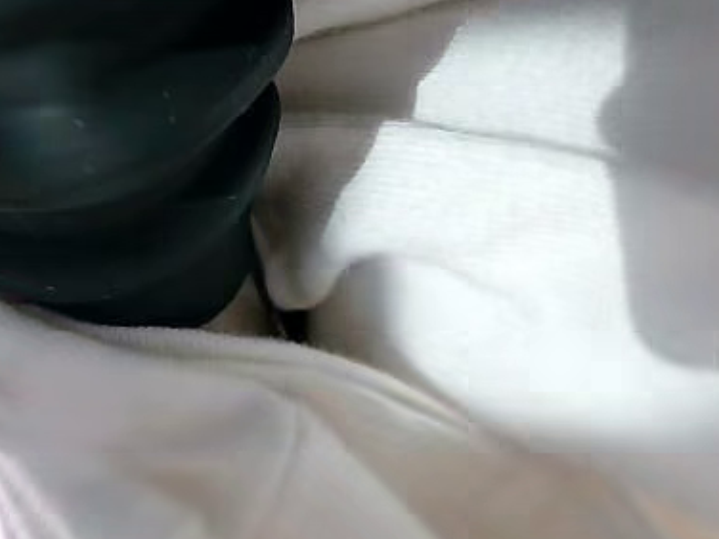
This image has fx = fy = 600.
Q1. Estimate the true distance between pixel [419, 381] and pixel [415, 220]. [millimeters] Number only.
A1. 27

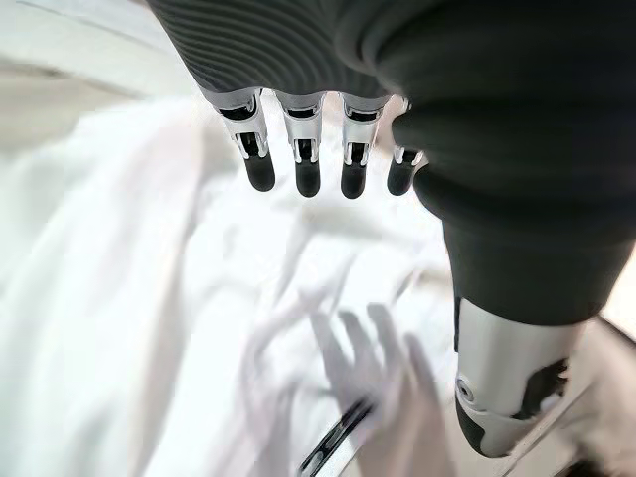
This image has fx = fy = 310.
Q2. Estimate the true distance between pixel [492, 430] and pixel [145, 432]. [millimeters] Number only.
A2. 143

